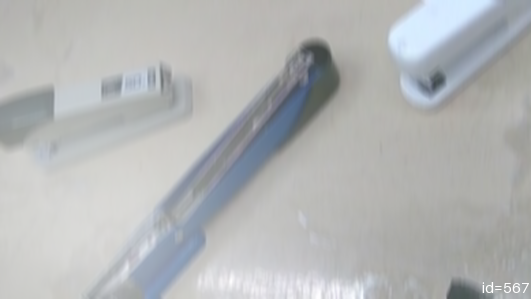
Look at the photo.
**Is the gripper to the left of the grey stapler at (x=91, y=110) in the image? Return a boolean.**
False

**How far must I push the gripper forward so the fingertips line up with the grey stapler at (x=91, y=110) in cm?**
Approximately 22 cm

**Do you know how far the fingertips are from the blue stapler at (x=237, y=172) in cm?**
Approximately 19 cm

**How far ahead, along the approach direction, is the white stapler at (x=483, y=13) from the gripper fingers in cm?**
Approximately 17 cm

